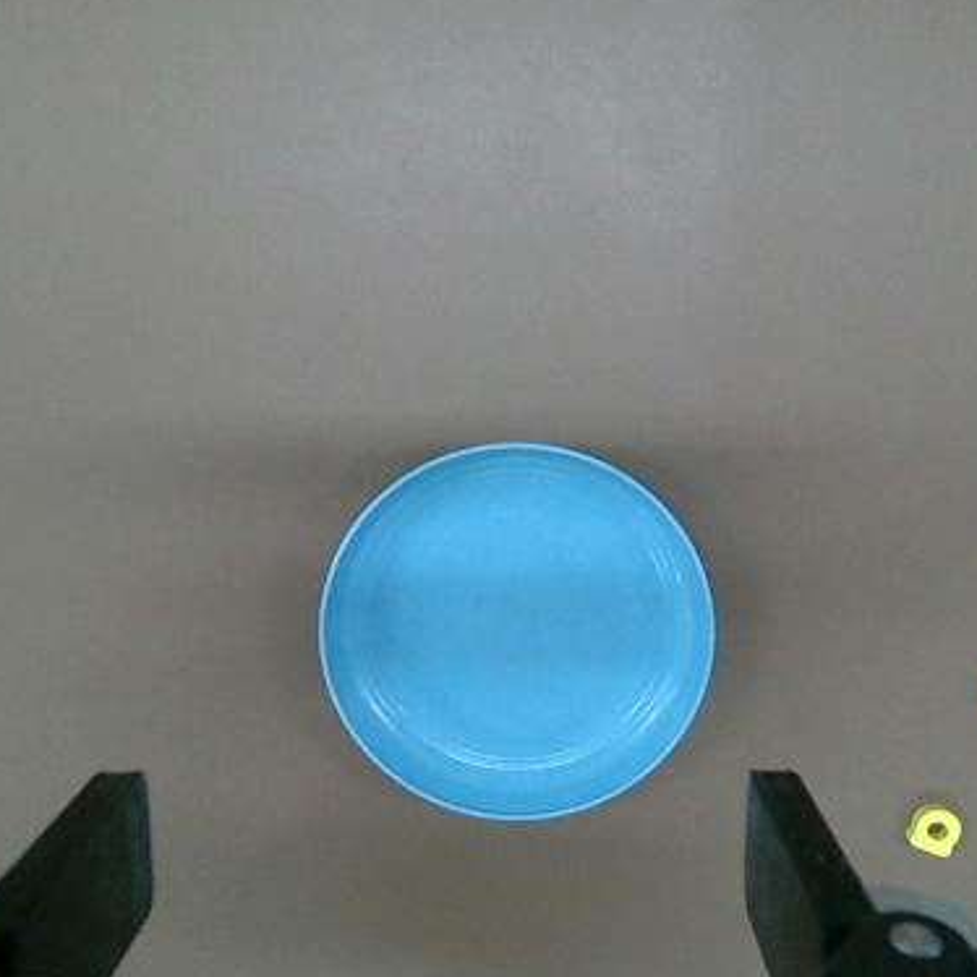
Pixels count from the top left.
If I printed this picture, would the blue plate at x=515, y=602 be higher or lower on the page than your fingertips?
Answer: higher
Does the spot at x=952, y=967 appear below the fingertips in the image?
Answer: yes
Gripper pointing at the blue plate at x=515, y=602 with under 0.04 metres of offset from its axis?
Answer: no
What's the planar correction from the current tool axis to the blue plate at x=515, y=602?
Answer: 0.010 metres to the right, 0.068 metres down
